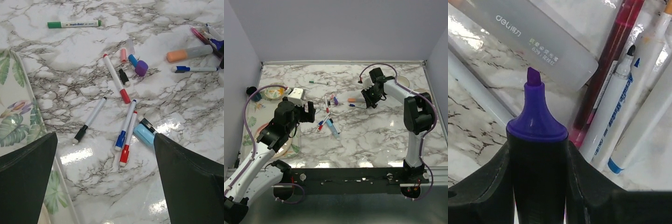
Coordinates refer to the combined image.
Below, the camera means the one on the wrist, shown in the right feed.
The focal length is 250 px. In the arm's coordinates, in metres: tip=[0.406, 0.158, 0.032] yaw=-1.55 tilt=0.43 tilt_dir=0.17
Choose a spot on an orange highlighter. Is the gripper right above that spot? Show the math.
Orange highlighter: pixel (531, 28)
Where the gripper would land: (541, 146)
Gap right in the picture ≈ -0.004 m
Gap up in the picture ≈ 0.066 m
Picture right, in the arm's axes = (cos(yaw), sin(yaw)) = (cos(-1.55), sin(-1.55)) = (0.021, -1.000)
Picture up, in the arm's axes = (-sin(yaw), cos(yaw)) = (1.000, 0.021)
Move = gap right * picture right + gap up * picture up = -0.004 * (0.021, -1.000) + 0.066 * (1.000, 0.021) = (0.066, 0.005) m
Target = tip + move = (0.406, 0.158) + (0.066, 0.005) = (0.472, 0.163) m
Distance to move = sqrt(0.066^2 + 0.005^2) = 0.066 m
Lined up (within 0.02 m)? 0.066 >= 0.02, so no
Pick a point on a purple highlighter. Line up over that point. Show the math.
Purple highlighter: pixel (535, 118)
Where the gripper would land: (541, 146)
Gap right in the picture ≈ 0.002 m
Gap up in the picture ≈ 0.036 m
Picture right, in the arm's axes = (cos(yaw), sin(yaw)) = (cos(-1.55), sin(-1.55)) = (0.021, -1.000)
Picture up, in the arm's axes = (-sin(yaw), cos(yaw)) = (1.000, 0.021)
Move = gap right * picture right + gap up * picture up = 0.002 * (0.021, -1.000) + 0.036 * (1.000, 0.021) = (0.036, -0.001) m
Target = tip + move = (0.406, 0.158) + (0.036, -0.001) = (0.442, 0.157) m
Distance to move = sqrt(0.036^2 + (-0.001)^2) = 0.036 m
Already lined up (within 0.02 m)? 0.036 >= 0.02, so no
